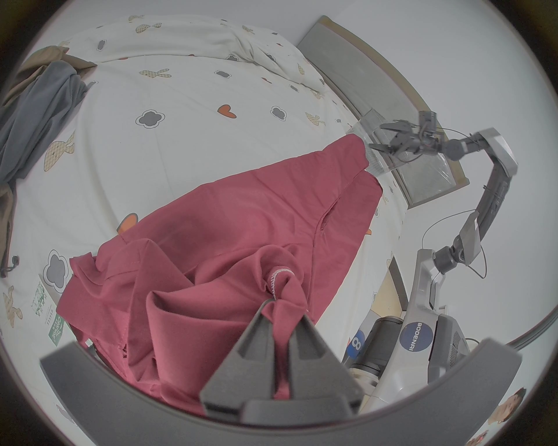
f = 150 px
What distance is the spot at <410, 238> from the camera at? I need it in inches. Approx. 36.6 inches.
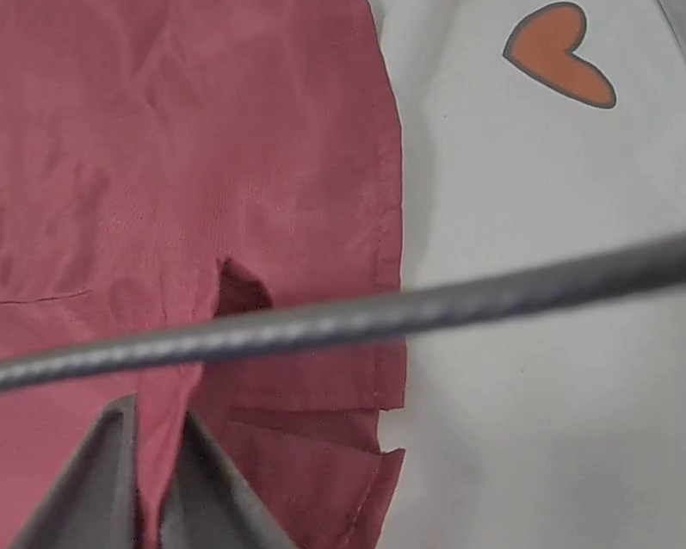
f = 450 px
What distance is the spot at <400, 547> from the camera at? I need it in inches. Approx. 4.7 inches.
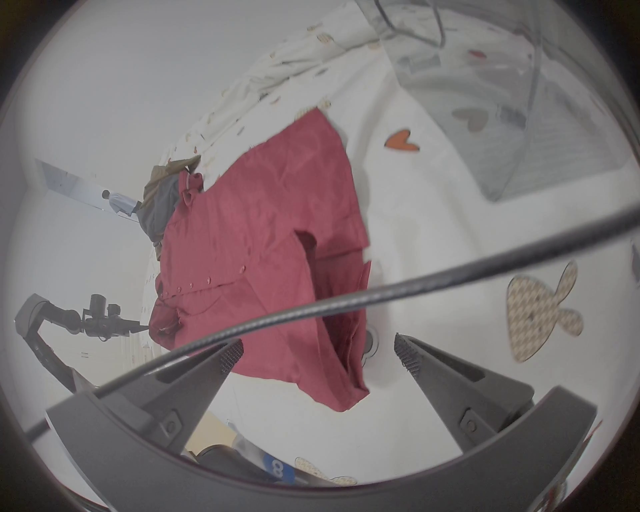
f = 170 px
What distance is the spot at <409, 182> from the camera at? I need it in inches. Approx. 5.4 inches.
